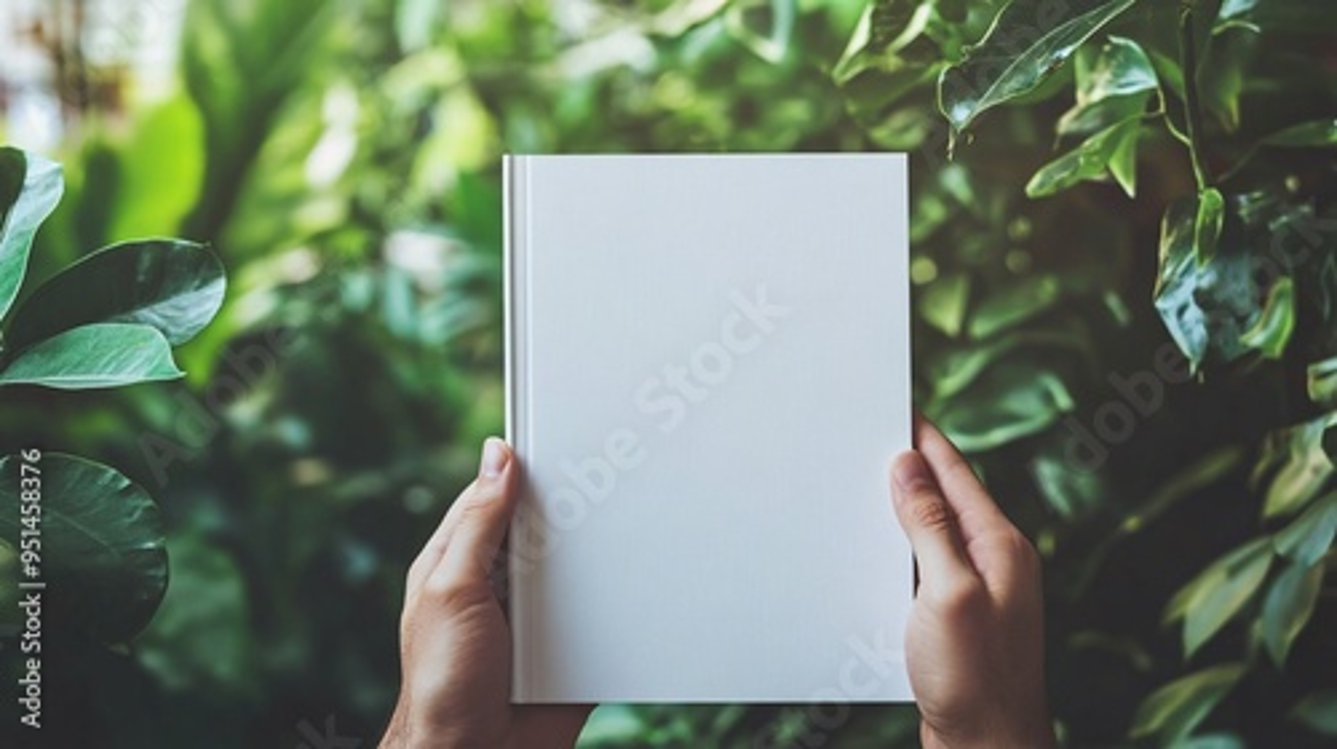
(1) The book spine at x=514, y=397 and the white book cover at x=709, y=429: distance? No need to be exact.
Solution: Close to 85 millimetres.
(2) How far from the camera would you say the book spine at x=514, y=397 is? No need to be exact.
Solution: Close to 886 millimetres.
(3) Find the depth of the white book cover at x=709, y=429. No need to be exact.
Solution: About 889 millimetres from the camera.
(4) Quick sanity check: the dark green leaf at x=1204, y=290 more than 530 millimetres out from the camera? Yes or no?
Solution: yes
(5) the depth at point x=1284, y=605? No need to be exact.
Solution: Roughly 918 millimetres.
(6) Estimate how far the dark green leaf at x=1204, y=290 lies from point x=824, y=188 in the physical scene. No need to be exact.
Solution: ~166 millimetres
